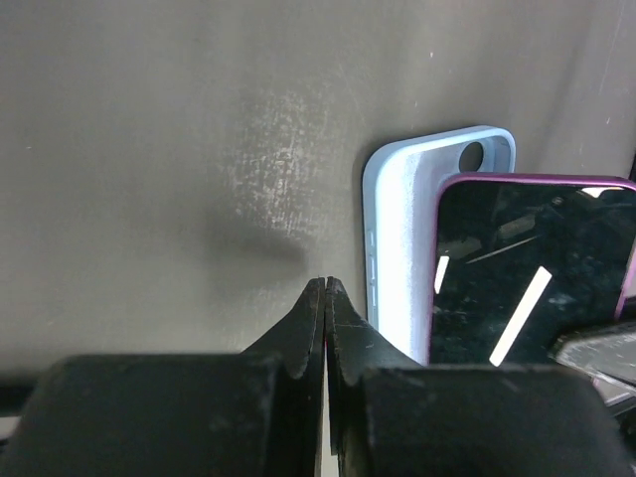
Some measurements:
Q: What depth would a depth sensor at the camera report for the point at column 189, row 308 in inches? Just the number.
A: 5.5
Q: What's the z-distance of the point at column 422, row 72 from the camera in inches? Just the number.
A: 5.9
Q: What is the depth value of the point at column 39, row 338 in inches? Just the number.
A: 4.7
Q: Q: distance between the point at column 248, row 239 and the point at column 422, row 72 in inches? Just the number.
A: 3.7
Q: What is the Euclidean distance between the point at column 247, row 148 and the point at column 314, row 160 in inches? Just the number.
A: 1.0
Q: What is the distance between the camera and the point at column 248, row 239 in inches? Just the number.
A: 5.6
